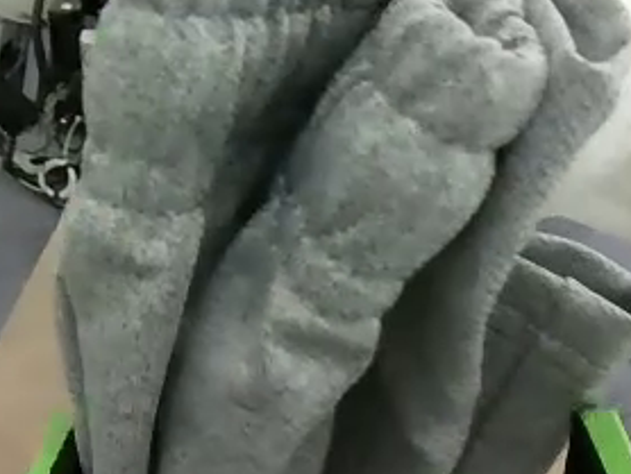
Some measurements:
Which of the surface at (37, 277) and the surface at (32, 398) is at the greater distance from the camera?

The surface at (37, 277)

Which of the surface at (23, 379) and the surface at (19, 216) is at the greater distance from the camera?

The surface at (19, 216)

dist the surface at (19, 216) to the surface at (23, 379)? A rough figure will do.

Approximately 176 centimetres

